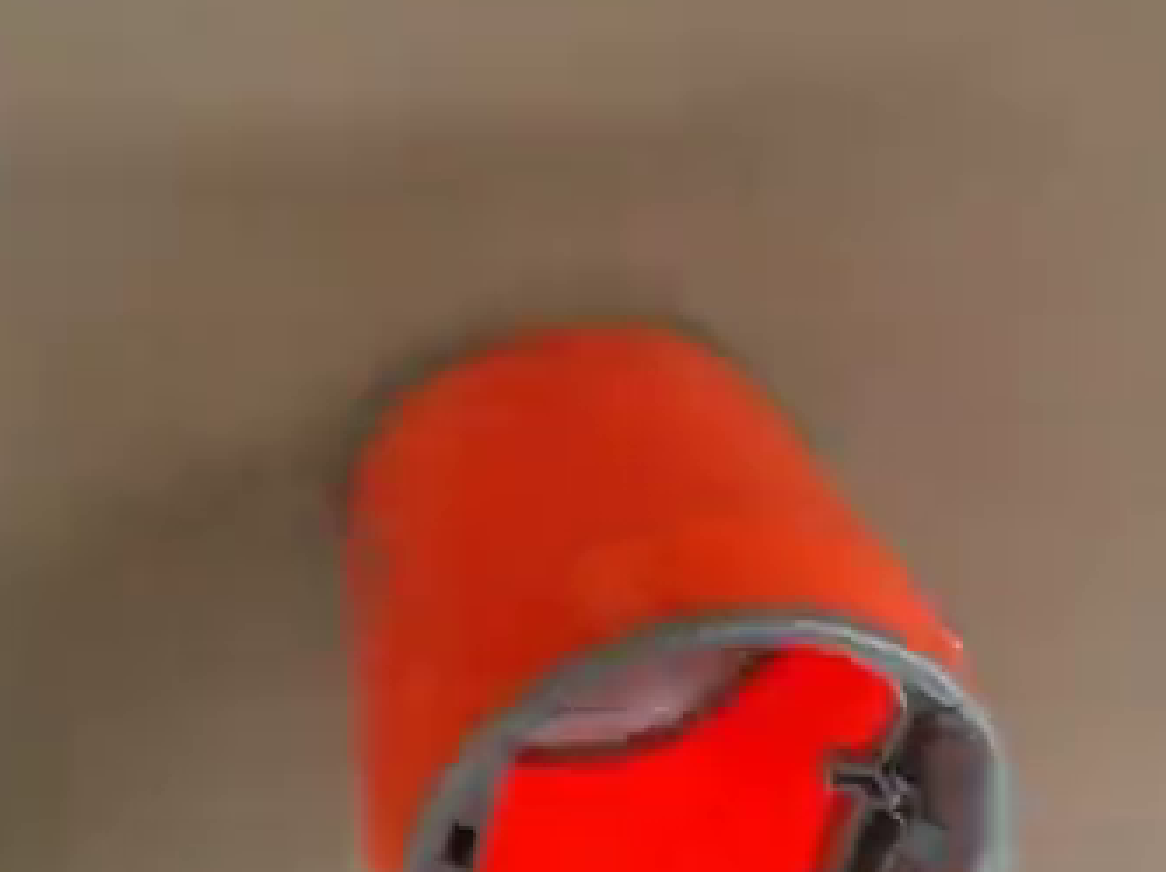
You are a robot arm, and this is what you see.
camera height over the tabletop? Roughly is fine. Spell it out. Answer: eighteen inches
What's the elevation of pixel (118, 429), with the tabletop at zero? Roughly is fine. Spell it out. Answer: zero inches
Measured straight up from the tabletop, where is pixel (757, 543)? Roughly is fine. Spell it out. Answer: seven inches
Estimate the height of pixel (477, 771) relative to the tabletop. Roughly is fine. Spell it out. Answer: eight inches
